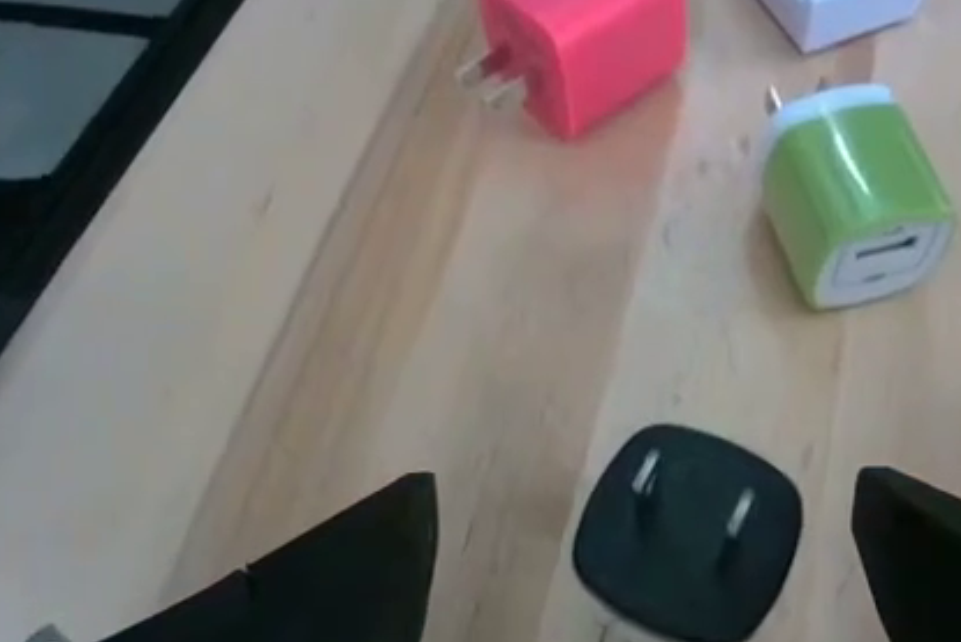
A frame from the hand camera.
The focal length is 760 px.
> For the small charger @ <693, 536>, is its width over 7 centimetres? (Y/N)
N
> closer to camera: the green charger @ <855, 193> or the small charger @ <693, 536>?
the small charger
